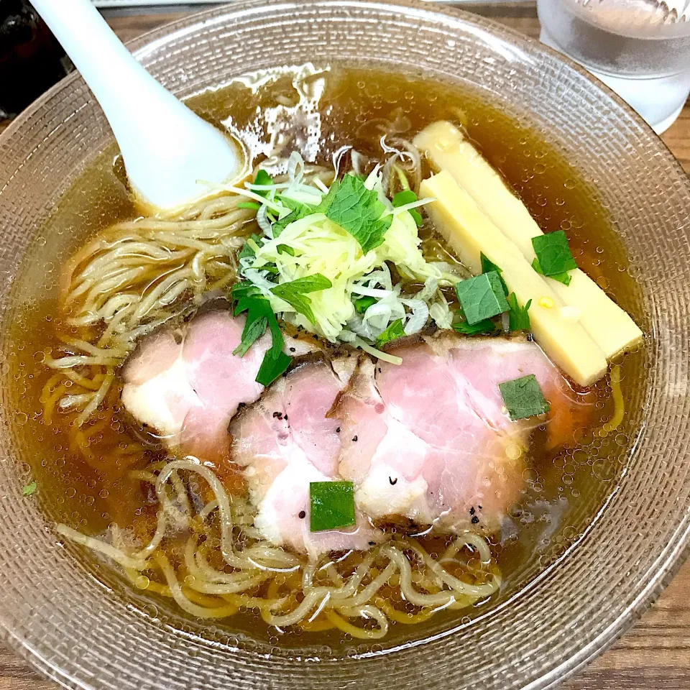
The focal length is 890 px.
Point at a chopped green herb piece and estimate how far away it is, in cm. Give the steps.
Position in the image: (258, 329)
Edge pixels: (243, 281), (276, 378)
Size in the image = √((276 - 243)² + (378 - 281)²) = 102 px
Physical size ≈ 3.0 cm
Distance from the camera = focal length · physical size / size in the image = 890 · 3.0 / 102 = 26.2 cm
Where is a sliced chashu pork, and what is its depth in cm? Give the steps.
Position in the image: (441, 430)
Edge pixels: (355, 492), (545, 356)
Size in the image = √((545 - 355)² + (492 - 356)²) = 234 px
Physical size ≈ 6.5 cm
Distance from the camera = focal length · physical size / size in the image = 890 · 6.5 / 234 = 24.7 cm
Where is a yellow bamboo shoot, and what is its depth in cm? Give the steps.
Position in the image: (522, 233)
Edge pixels: (428, 128), (630, 348)
Size in the image = √((630 - 428)² + (348 - 128)²) = 299 px
Physical size ≈ 9.1 cm
Distance from the camera = focal length · physical size / size in the image = 890 · 9.1 / 299 = 27.1 cm
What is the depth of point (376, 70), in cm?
30.0
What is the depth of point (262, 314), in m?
0.257
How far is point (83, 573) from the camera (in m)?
0.242
